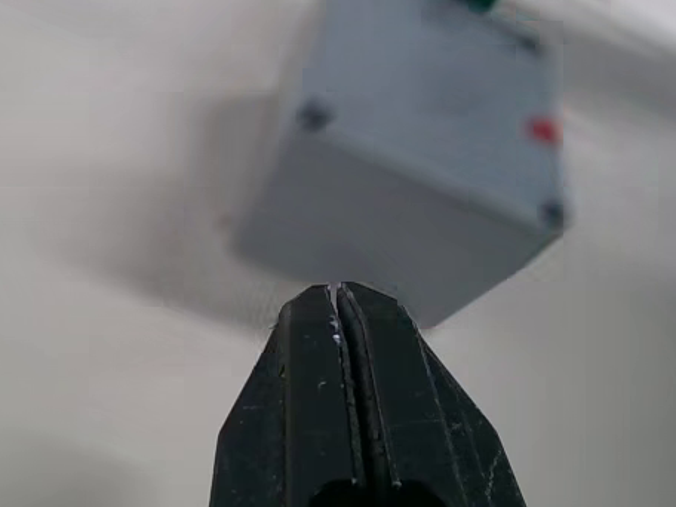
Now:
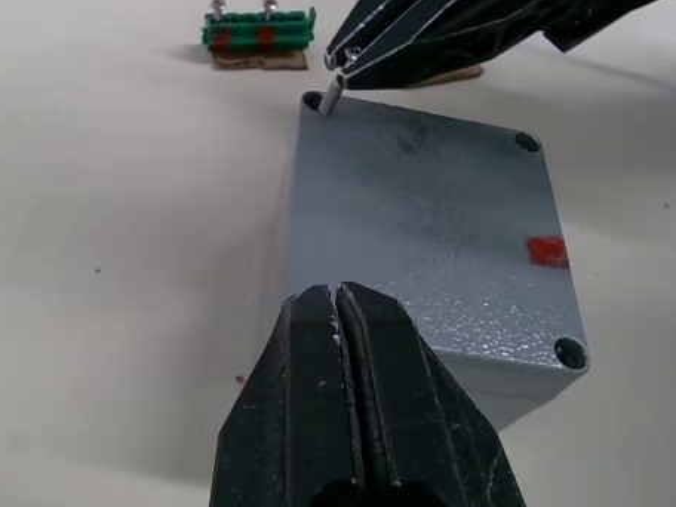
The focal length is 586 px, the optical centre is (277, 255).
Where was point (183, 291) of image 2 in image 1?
[184, 129]
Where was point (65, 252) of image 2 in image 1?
[73, 72]
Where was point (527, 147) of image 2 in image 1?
[531, 50]
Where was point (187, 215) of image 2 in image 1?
[195, 68]
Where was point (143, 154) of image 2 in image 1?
[158, 7]
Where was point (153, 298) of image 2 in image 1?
[155, 129]
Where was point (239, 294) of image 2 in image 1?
[237, 144]
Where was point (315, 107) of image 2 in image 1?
out of view
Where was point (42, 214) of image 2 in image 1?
[53, 33]
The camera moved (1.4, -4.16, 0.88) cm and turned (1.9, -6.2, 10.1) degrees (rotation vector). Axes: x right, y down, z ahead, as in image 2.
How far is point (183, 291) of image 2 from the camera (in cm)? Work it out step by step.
In image 1: (184, 129)
Lens distortion: small
Without the rotation = (184, 129) rotated by (-1.9, 6.2, -10.1) degrees = (230, 163)
Disparity in y = 163 - 291 = -128 px
Pixels from centre = 163 - 255 = -92 px
Depth = (focal length · move down - pixels from centre · move ahead) / disparity = (586 · (-4.16) - (-92) · 0.88) / (-128) = (-2437.76 - (-80.96)) / (-128) = -2356.8 / (-128) = 18.4 cm
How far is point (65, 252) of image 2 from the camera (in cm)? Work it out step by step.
In image 1: (73, 72)
Lens distortion: small
Without the rotation = (73, 72) rotated by (-1.9, 6.2, -10.1) degrees = (117, 130)
Disparity in y = 130 - 252 = -122 px
Pixels from centre = 130 - 255 = -125 px
Depth = (focal length · move down - pixels from centre · move ahead) / disparity = (586 · (-4.16) - (-125) · 0.88) / (-122) = (-2437.76 - (-110)) / (-122) = -2327.76 / (-122) = 19.1 cm
